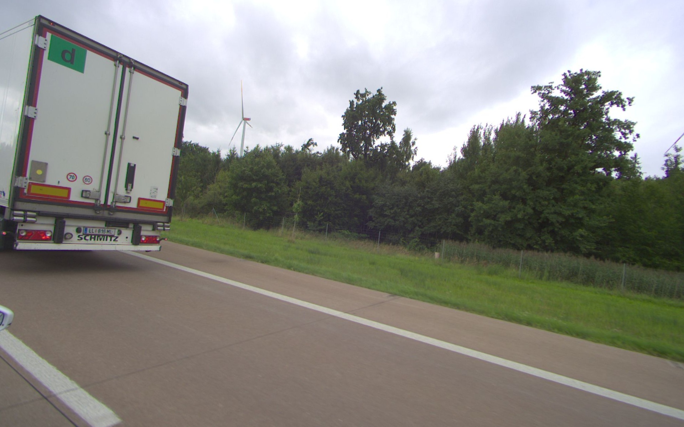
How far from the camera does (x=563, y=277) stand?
77.4 ft

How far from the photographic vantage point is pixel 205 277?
7441mm

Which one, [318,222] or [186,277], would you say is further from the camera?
[318,222]

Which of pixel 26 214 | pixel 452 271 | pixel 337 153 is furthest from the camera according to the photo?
pixel 337 153

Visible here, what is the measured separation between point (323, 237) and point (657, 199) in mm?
30303

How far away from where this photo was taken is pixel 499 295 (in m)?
14.6

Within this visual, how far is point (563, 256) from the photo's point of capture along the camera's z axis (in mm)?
24353

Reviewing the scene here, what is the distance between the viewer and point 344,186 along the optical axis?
41.1 metres

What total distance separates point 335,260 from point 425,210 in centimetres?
2300

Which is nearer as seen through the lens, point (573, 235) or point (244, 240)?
point (244, 240)

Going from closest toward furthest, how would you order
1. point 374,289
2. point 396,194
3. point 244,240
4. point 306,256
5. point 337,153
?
point 374,289 < point 306,256 < point 244,240 < point 396,194 < point 337,153

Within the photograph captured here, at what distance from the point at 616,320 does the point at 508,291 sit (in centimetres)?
445

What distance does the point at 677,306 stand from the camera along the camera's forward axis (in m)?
17.9

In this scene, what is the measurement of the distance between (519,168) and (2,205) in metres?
33.5

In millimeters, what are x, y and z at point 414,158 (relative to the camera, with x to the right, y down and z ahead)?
(10373, -9150, 51345)

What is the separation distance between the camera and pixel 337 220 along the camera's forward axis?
3881cm

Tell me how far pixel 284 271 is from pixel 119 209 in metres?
4.77

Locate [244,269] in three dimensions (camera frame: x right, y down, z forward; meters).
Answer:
(-2.60, 1.18, 9.27)

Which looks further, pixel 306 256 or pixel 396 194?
pixel 396 194

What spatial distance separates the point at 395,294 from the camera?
27.9 ft

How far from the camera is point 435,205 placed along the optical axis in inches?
1393

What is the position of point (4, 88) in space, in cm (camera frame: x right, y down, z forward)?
(-551, -212, 572)

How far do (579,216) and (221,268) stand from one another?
29484 millimetres
